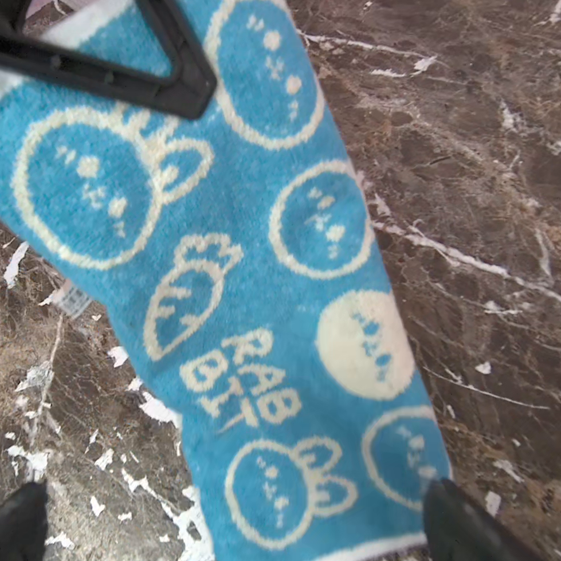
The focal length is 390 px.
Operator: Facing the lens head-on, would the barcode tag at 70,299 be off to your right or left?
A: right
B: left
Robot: A
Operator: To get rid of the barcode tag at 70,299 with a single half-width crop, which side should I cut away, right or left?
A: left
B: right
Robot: A
